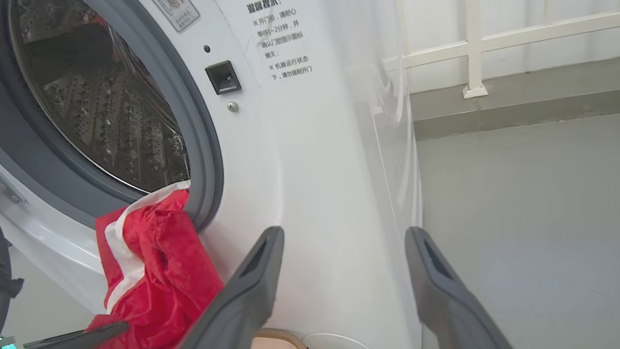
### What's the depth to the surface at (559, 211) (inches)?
Its depth is about 22.8 inches.

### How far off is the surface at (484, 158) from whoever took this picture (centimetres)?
Depth: 80.7 centimetres.

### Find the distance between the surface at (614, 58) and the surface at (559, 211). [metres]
Best guess: 0.689 metres.

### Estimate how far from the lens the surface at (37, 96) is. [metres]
Somewhere near 0.432 metres.

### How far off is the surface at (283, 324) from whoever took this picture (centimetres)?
39.8 centimetres or so.

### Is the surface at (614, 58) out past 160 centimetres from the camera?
no

